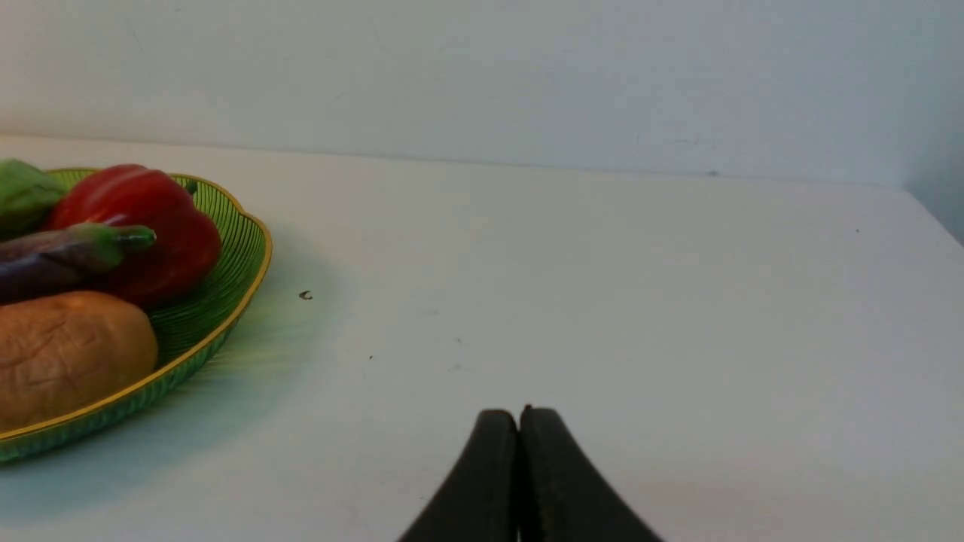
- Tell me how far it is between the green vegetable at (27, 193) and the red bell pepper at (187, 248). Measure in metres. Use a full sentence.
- The actual distance between the green vegetable at (27, 193) and the red bell pepper at (187, 248) is close to 0.084 m.
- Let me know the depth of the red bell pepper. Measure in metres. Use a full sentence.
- Seen from the camera, the red bell pepper lies at a depth of 0.378 m.
